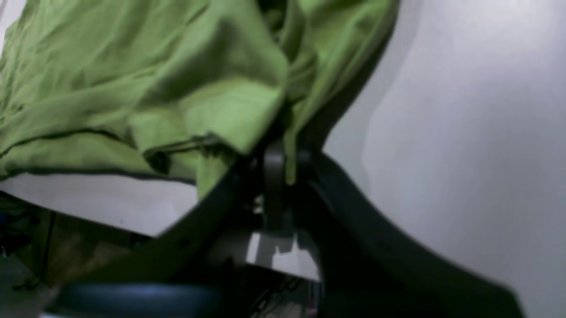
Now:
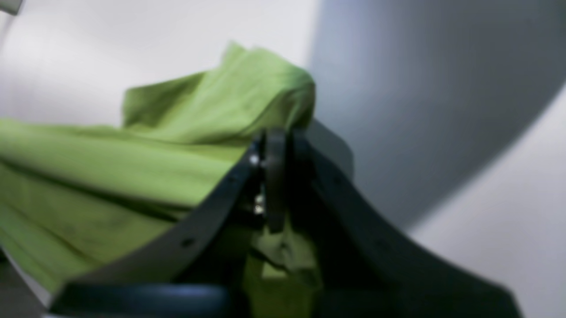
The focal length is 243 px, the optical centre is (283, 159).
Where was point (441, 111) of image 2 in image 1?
out of view
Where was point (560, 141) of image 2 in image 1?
out of view
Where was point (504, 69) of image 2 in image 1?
out of view
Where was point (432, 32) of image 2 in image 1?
out of view
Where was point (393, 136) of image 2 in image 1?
out of view
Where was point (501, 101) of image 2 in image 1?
out of view
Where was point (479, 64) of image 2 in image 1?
out of view
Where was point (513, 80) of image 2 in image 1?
out of view
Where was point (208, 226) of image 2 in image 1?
on the gripper
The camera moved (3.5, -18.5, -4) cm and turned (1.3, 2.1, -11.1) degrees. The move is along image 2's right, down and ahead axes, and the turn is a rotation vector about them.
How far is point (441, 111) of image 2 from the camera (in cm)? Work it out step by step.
In image 1: out of view, so can't triangulate
Estimated depth ≈ 14.0 cm
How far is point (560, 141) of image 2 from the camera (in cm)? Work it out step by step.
In image 1: out of view, so can't triangulate
Estimated depth ≈ 11.8 cm
